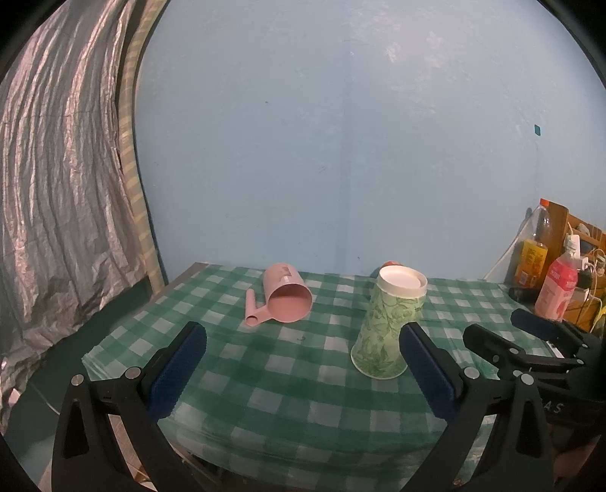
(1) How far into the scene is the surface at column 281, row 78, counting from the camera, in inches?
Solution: 15.5
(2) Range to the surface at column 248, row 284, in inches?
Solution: 18.9
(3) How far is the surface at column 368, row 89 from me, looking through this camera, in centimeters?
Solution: 38.1
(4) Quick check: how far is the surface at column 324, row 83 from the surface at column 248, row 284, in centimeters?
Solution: 46.2
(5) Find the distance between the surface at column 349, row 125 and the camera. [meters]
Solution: 0.420
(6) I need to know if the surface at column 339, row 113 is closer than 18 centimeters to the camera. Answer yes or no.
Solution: No.
